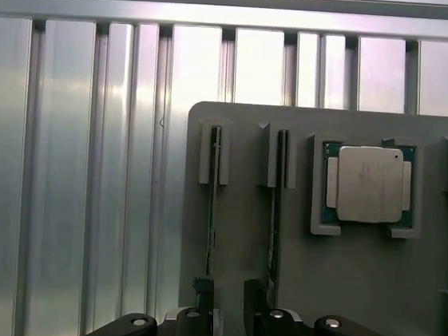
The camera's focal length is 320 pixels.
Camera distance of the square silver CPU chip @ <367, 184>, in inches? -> 7.1 inches
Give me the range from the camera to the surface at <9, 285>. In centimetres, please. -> 18.4 centimetres
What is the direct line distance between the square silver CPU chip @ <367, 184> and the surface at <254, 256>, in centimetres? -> 7.7 centimetres
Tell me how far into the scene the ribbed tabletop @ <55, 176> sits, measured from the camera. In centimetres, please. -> 18.8 centimetres
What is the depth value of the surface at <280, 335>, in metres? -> 0.092 metres
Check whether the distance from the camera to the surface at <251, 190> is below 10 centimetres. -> No
